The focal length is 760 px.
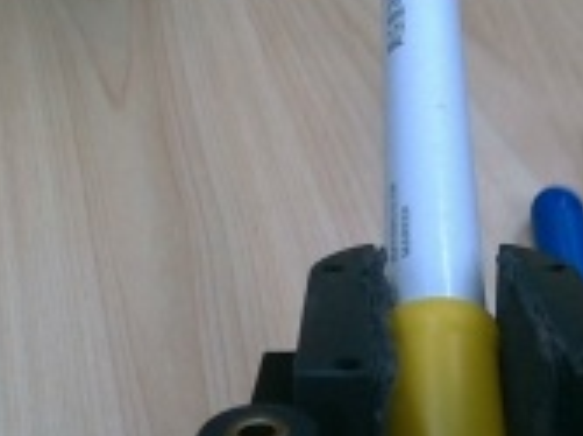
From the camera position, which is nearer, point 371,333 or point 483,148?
point 371,333

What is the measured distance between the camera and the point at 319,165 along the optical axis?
0.232 m

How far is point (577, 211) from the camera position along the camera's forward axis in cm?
21.1

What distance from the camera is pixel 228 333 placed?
19.9 cm

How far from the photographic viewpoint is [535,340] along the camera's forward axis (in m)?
0.079

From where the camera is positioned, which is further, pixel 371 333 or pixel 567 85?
pixel 567 85

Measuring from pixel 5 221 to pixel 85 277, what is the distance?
1.13 inches

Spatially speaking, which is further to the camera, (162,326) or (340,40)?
(340,40)

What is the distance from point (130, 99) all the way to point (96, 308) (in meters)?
0.073

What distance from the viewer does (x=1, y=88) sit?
24.2cm

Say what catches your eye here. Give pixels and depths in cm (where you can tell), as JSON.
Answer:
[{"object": "yellow marker", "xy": [431, 165]}, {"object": "blue marker", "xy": [563, 235], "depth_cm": 20.6}]

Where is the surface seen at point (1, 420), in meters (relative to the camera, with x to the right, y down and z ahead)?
(-0.067, 0.048, 0.183)

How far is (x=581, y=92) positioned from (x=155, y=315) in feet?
0.537

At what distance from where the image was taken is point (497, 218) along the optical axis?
22.5 centimetres

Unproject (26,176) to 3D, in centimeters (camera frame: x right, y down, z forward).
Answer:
(-7.4, -1.1, 22.4)

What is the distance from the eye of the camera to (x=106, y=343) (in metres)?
0.196

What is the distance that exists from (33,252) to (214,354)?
0.057m

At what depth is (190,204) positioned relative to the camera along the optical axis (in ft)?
0.728
